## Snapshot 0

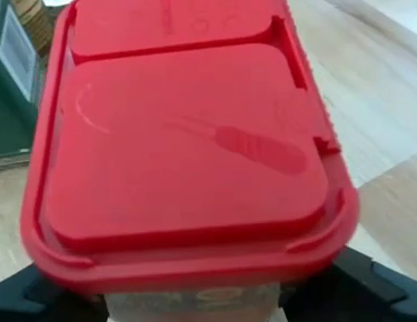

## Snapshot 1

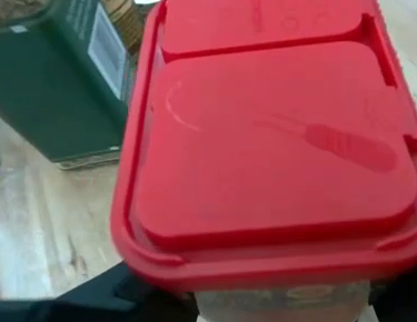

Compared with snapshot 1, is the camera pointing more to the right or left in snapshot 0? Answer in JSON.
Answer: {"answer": "right"}
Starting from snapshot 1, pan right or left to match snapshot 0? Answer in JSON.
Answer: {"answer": "right"}
